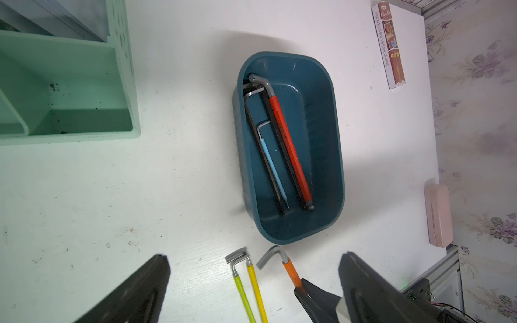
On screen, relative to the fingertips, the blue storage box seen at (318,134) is higher.
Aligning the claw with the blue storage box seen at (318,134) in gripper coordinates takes 0.115m right and 0.023m down.
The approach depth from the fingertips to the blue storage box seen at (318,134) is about 0.251m.
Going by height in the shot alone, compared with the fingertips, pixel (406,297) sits lower.
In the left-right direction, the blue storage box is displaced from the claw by 0.115m right.
